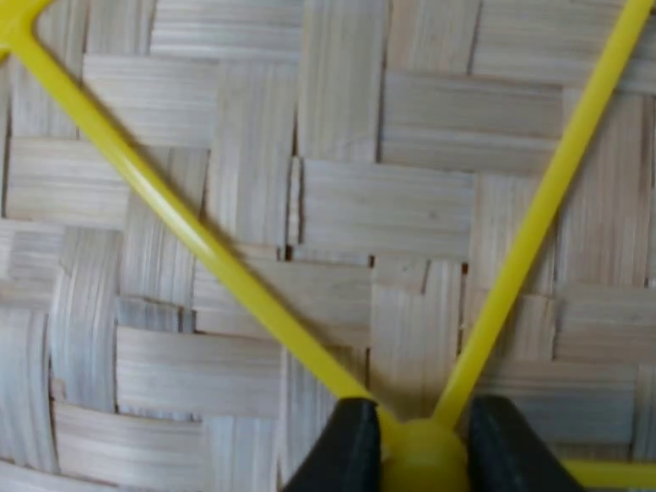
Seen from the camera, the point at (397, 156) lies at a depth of 131 millimeters.
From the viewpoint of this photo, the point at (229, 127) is 134 millimeters away.
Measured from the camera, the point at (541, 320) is 126 millimeters away.
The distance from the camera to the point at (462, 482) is 108 millimeters.
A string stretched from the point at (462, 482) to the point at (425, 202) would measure 47 millimeters.
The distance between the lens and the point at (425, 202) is 129 millimeters.
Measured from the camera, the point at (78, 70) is 146 millimeters away.
